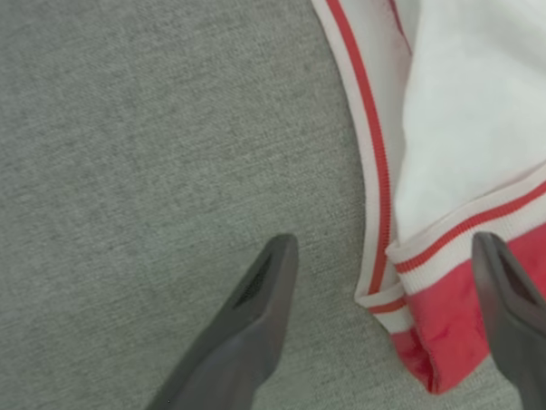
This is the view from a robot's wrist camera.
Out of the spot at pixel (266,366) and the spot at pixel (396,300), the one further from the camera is the spot at pixel (396,300).
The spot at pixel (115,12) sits 14.6 centimetres from the camera.
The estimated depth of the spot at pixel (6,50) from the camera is 15.0 centimetres.
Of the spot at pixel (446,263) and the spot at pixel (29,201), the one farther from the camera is the spot at pixel (29,201).
